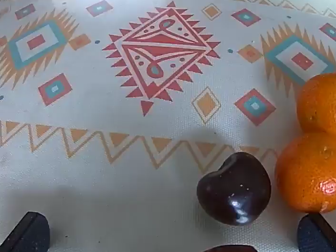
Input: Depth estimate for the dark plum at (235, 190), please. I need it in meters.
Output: 0.100
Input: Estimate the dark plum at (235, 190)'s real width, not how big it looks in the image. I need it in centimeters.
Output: 2.7
